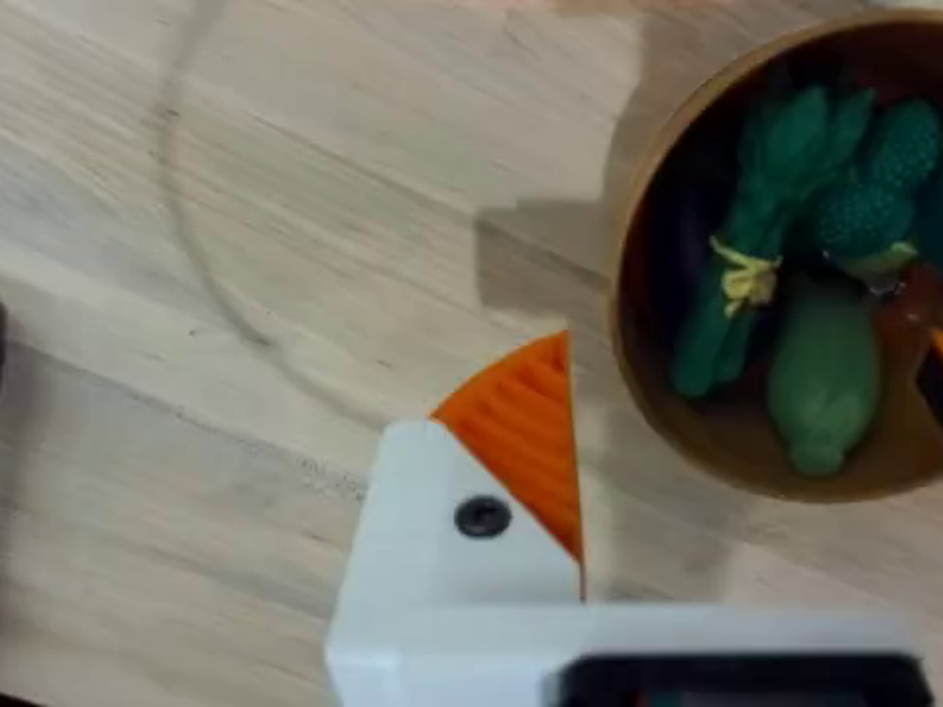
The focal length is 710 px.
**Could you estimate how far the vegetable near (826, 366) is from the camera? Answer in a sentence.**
The vegetable near (826, 366) lies at roughly 23.2 centimetres from the camera.

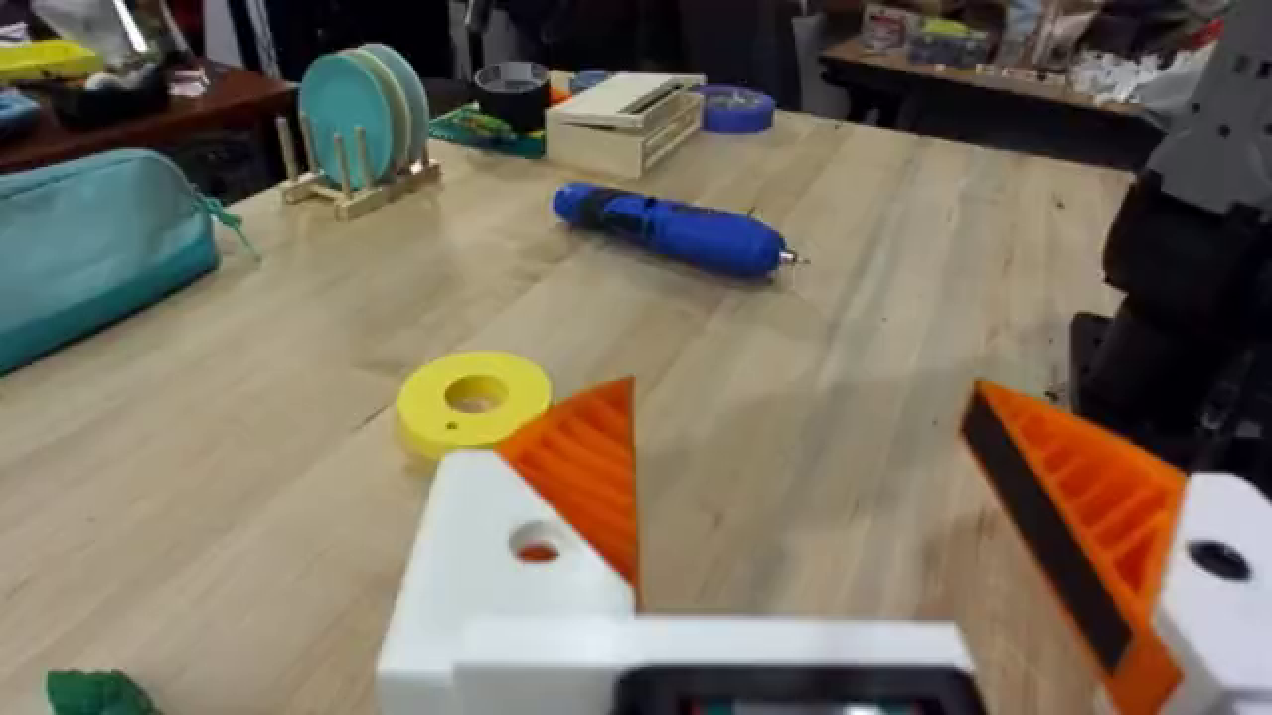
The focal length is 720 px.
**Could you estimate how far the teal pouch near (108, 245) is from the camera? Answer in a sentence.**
The teal pouch near (108, 245) lies at roughly 48.8 centimetres from the camera.

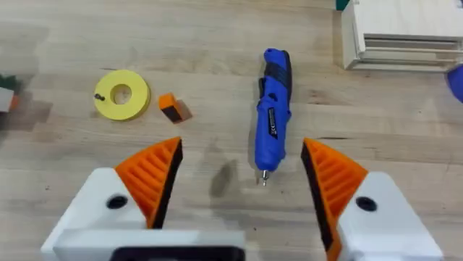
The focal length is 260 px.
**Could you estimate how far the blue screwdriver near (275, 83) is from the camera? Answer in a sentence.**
The blue screwdriver near (275, 83) lies at roughly 42.5 centimetres from the camera.

